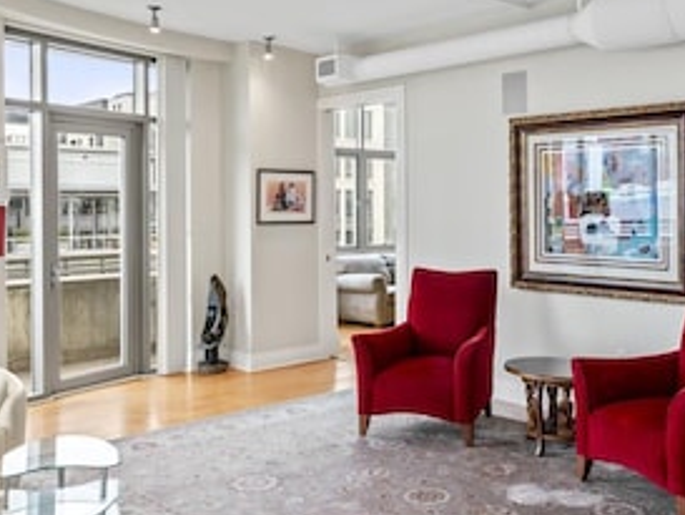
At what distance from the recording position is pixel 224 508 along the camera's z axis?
393 centimetres

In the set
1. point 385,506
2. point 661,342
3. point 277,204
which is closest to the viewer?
point 385,506

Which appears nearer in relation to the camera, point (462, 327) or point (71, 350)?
point (462, 327)

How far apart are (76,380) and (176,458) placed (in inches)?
85.2

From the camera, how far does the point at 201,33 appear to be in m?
6.64

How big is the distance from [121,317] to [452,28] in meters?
3.52

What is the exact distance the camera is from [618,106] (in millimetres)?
4931

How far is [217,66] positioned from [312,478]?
406cm

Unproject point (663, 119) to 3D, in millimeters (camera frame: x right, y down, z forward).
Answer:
(1915, -822, 4689)

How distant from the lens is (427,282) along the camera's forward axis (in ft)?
17.9

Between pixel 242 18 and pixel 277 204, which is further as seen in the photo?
pixel 277 204

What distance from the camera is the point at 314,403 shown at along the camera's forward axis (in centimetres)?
591

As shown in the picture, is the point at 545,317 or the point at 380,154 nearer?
the point at 545,317

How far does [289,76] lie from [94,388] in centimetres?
304

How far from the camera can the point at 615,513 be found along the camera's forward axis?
12.1 ft

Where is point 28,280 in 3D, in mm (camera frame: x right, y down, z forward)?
(-2290, 157, 6234)

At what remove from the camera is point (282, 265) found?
724 centimetres

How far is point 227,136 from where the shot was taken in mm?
7185

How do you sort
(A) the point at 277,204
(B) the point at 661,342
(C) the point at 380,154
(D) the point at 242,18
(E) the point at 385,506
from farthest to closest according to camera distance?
(C) the point at 380,154
(A) the point at 277,204
(D) the point at 242,18
(B) the point at 661,342
(E) the point at 385,506

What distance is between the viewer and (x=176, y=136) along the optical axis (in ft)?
22.9

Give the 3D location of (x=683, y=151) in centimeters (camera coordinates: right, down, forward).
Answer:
(200, -62, 462)

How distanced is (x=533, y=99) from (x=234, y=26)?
2.39 meters

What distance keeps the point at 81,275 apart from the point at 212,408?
5.33ft
